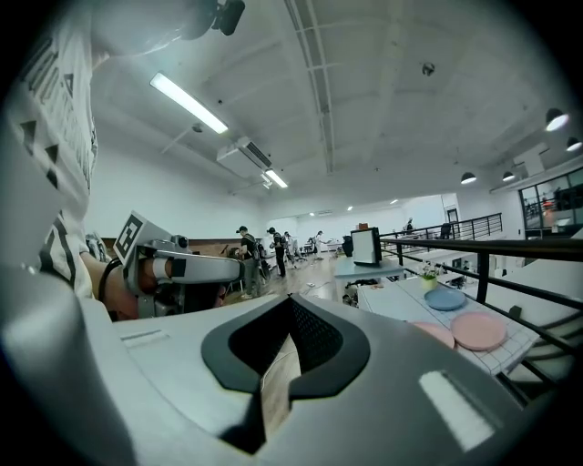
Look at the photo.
Question: What's the z-distance of the point at x=231, y=202 from the camera? Tell me briefly.
Answer: Close to 3.91 m.

Question: Tell me the distance from the camera to the point at x=203, y=277. Tell me briefly.
Answer: Somewhere near 0.13 m.

Question: Quick one: depth of the point at x=212, y=174? Tell me briefly.
Answer: I'd say 3.26 m.

Question: What distance is the point at x=218, y=208 from the camera at? Tell me briefly.
Answer: It's about 3.41 m away.

Question: The point at x=399, y=274 and the point at x=237, y=176: distance? Tell me briefly.
Answer: 4.14 m or so.

Question: Range to the point at x=312, y=114? Tell me briefly.
Answer: 2.10 m, roughly.

Question: At what distance from the camera does the point at x=399, y=274 appear? Tell me briefly.
Answer: I'd estimate 1.22 m.

